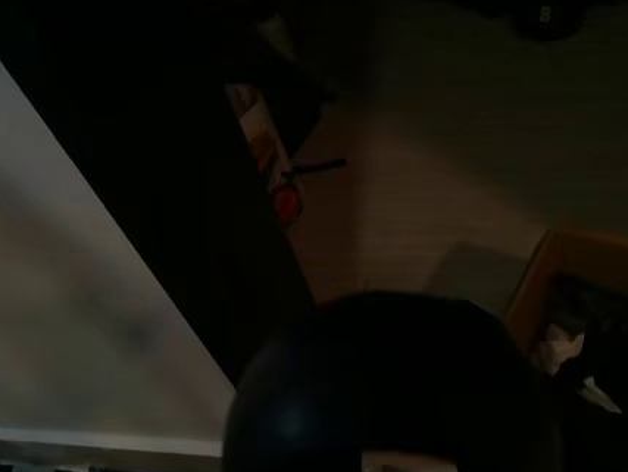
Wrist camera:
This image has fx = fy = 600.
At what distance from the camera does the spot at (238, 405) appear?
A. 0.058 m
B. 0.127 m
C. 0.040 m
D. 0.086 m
D
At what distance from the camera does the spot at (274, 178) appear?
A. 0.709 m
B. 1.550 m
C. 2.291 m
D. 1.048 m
D
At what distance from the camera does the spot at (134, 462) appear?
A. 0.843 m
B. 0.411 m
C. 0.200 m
A
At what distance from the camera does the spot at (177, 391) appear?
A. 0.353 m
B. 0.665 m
B
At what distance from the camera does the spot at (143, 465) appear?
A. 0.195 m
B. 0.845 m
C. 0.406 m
B
